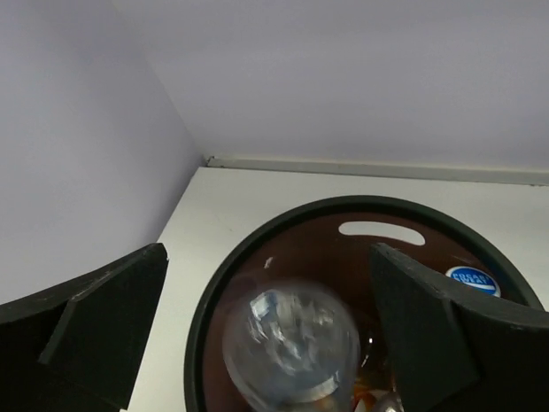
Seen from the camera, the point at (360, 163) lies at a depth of 60.1 cm.
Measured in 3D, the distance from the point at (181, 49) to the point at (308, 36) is 20.6 cm.
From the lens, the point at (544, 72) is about 39.6 cm away.
